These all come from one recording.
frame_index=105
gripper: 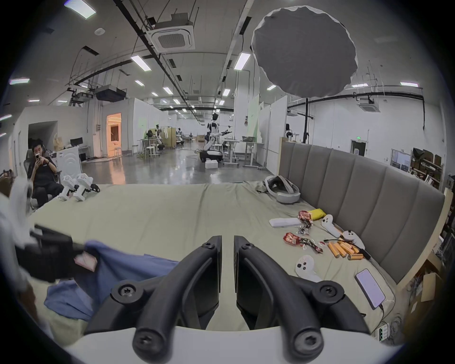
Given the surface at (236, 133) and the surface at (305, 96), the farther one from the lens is the surface at (236, 133).
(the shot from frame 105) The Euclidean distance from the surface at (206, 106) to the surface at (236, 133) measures 2.9 metres.
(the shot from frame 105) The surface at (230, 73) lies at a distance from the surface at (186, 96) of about 2.9 metres.
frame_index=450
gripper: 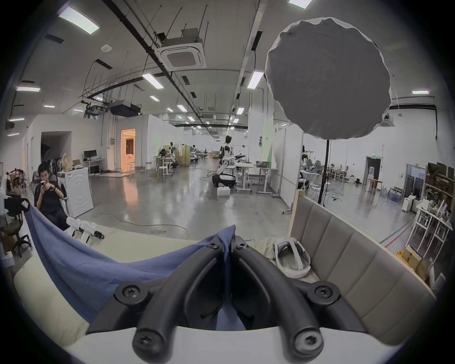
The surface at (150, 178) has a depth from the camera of 4.8 metres.
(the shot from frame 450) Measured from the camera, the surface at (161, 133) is 6.7 metres away.
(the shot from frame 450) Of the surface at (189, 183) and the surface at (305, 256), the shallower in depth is the surface at (305, 256).
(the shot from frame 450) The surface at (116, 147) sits 5.5 metres from the camera.
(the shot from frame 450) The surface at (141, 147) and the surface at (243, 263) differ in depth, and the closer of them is the surface at (243, 263).
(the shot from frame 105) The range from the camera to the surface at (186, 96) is 6.5 metres.
